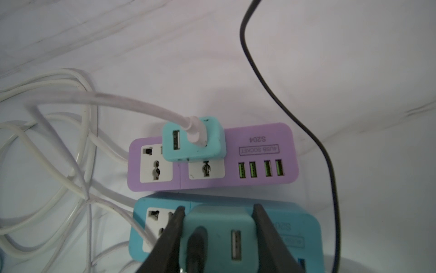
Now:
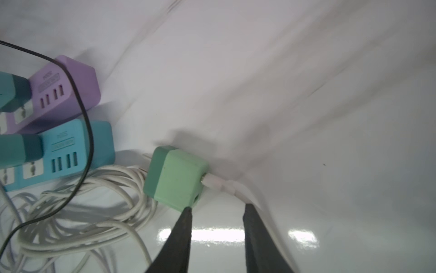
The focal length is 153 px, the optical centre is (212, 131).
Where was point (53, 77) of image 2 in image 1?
[268, 146]
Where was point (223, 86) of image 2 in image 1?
out of view
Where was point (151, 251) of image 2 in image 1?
out of view
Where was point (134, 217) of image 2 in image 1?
out of view
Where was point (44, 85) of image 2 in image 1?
[250, 150]
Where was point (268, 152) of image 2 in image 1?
out of view
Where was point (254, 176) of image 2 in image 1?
out of view
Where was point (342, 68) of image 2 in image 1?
out of view
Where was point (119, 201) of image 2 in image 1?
out of view
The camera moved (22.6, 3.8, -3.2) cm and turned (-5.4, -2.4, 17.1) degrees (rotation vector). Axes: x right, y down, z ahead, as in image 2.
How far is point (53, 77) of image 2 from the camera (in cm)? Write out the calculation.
Match in image 1: (268, 146)
Lens distortion: small
With the camera's turn undone = (268, 146) rotated by (5.4, 2.4, -17.1) degrees = (275, 114)
Shift in x = 275 - 53 = 222 px
Pixels from centre = 275 - 212 = 63 px
Depth = (focal length * move right - pixels from centre * move ahead) / shift = (153 * 22.6 - 63 * (-3.2)) / 222 = (3457.8 - (-201.6)) / 222 = 3659.4 / 222 = 16.5 cm
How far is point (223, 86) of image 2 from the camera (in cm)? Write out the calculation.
Match in image 1: out of view, so can't triangulate
Depth by eye: about 14.5 cm
